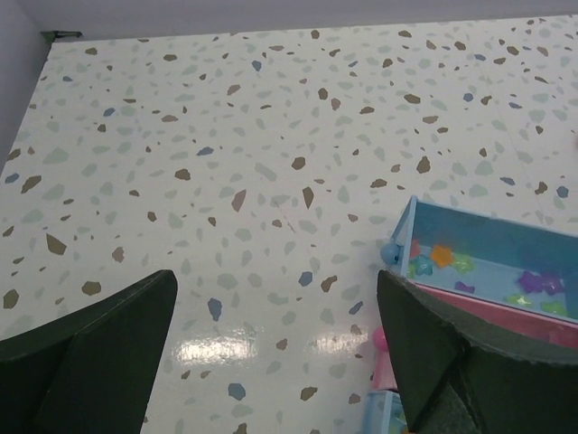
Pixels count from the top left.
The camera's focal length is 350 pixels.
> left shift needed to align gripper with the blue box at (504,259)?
No
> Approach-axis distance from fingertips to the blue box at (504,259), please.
10.9 cm in the pointing direction.
